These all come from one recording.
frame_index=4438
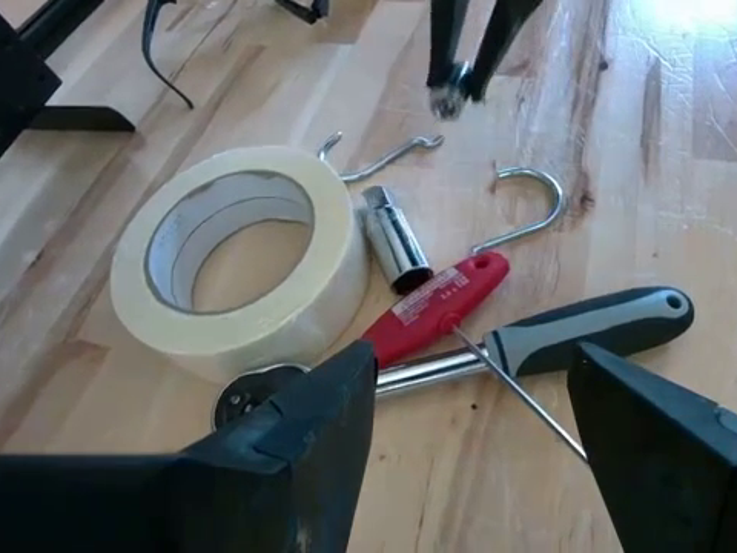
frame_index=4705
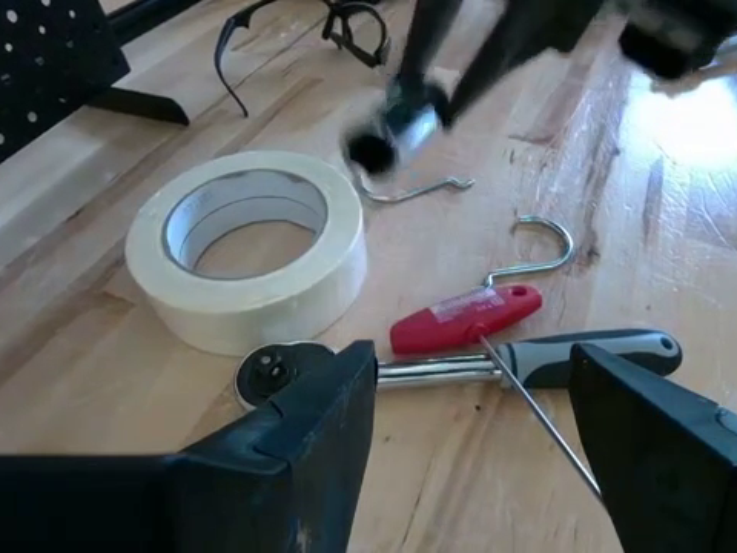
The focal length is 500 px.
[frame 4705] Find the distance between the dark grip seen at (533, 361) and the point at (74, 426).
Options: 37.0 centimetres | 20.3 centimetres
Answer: 20.3 centimetres
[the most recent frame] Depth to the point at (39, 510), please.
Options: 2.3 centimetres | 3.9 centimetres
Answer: 3.9 centimetres
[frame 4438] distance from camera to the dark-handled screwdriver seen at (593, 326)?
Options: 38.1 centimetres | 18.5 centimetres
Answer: 18.5 centimetres
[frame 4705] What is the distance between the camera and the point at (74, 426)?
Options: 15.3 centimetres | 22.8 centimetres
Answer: 22.8 centimetres
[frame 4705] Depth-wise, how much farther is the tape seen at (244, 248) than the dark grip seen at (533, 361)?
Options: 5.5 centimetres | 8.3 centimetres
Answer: 8.3 centimetres
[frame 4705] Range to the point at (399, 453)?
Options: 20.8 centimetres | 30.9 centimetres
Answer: 20.8 centimetres
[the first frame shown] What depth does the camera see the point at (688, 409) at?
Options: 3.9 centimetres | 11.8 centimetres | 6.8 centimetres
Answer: 6.8 centimetres
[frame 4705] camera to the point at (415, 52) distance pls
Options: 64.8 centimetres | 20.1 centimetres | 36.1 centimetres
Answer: 20.1 centimetres
